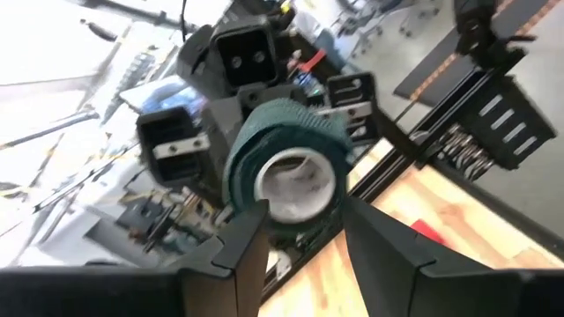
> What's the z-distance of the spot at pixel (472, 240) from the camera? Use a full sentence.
Measured from the camera, the spot at pixel (472, 240) is 0.41 m away.
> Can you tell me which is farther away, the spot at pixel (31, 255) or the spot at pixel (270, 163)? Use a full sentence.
Seen from the camera, of the spot at pixel (31, 255) and the spot at pixel (270, 163) the further one is the spot at pixel (31, 255).
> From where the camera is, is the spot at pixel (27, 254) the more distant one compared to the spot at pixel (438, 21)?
yes
